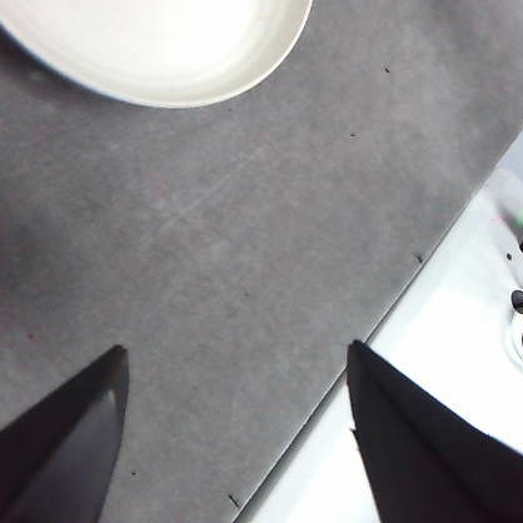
| jaws-to-white plate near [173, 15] translation | Left 4.6 centimetres; up 6.8 centimetres; forward 30.3 centimetres |
